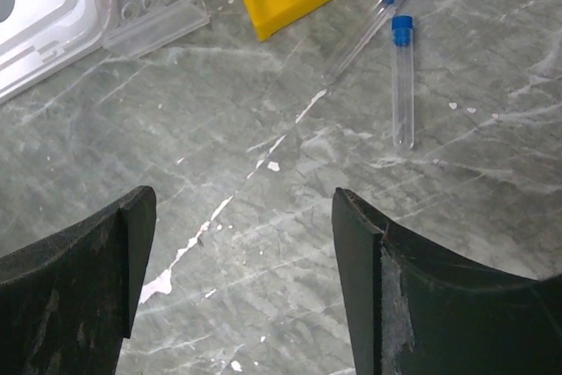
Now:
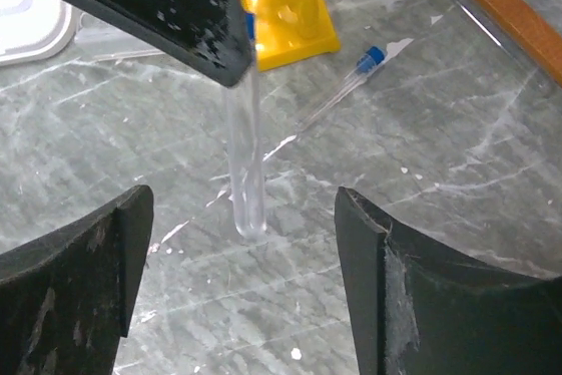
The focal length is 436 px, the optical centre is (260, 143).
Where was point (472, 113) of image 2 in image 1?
[530, 23]
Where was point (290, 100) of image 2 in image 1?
[314, 53]
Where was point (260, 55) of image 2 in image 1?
[272, 12]
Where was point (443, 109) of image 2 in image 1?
[492, 26]
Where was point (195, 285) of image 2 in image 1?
[249, 257]
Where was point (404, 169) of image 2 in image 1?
[453, 105]
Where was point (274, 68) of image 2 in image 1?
[293, 22]
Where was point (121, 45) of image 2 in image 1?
[144, 36]
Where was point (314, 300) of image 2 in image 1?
hidden
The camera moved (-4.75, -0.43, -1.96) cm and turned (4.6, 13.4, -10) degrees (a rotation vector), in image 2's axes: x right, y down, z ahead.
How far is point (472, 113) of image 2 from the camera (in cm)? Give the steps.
Same point in image 1: (530, 23)
Lens distortion: small
With the camera's turn undone = (530, 23) rotated by (-4.6, -13.4, 10) degrees = (414, 105)
Parallax in x = 414 - 472 = -58 px
Pixels from centre = 414 - 260 = 154 px
Depth = (focal length · move right - pixels from centre · move ahead) / parallax = (436 · (-4.75) - 154 · (-1.96)) / (-58) = (-2071 - (-301.84)) / (-58) = -1769.16 / (-58) = 30.5 cm
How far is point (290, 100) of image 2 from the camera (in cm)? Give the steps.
Same point in image 1: (314, 53)
Lens distortion: small
With the camera's turn undone = (314, 53) rotated by (-4.6, -13.4, 10) degrees = (224, 91)
Parallax in x = 224 - 290 = -66 px
Pixels from centre = 224 - 260 = -36 px
Depth = (focal length · move right - pixels from centre · move ahead) / parallax = (436 · (-4.75) - (-36) · (-1.96)) / (-66) = (-2071 - 70.56) / (-66) = -2141.56 / (-66) = 32.4 cm
